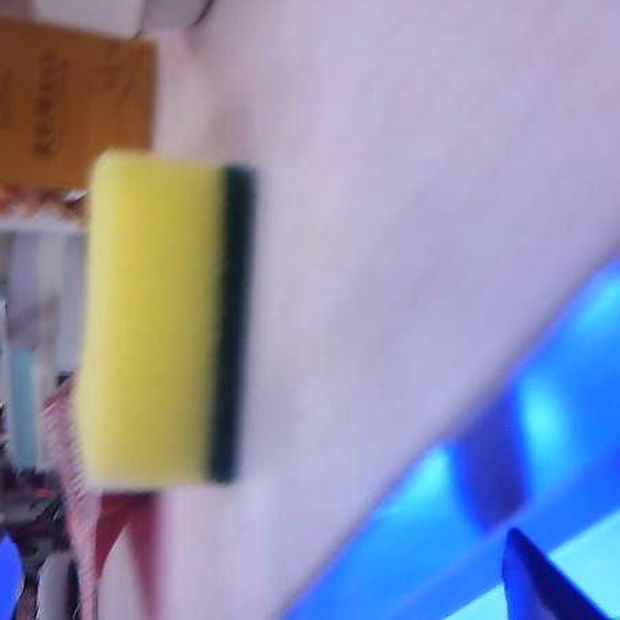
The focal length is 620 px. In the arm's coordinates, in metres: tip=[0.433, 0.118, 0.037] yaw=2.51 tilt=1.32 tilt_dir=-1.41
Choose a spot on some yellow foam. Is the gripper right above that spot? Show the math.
Yellow foam: at (146, 378)
Going straight down, the gripper lands at: (308, 528)
Error right in the picture ≈ -0.041 m
Error up in the picture ≈ 0.024 m
Picture right, in the arm's axes = (cos(yaw), sin(yaw)) = (cos(2.51), sin(2.51)) = (-0.807, 0.590)
Picture up, in the arm's axes = (-sin(yaw), cos(yaw)) = (-0.590, -0.807)
Move = error right × picture right + error up × picture up = -0.041 × (-0.807, 0.590) + 0.024 × (-0.590, -0.807) = (0.019, -0.044) m
New position = tip + move = (0.433, 0.118) + (0.019, -0.044) = (0.452, 0.074) m
Length of the move = √(0.019² + (-0.044)²) = 0.048 m
Lined up (within 0.02 m)? 0.048 ≥ 0.02, so no
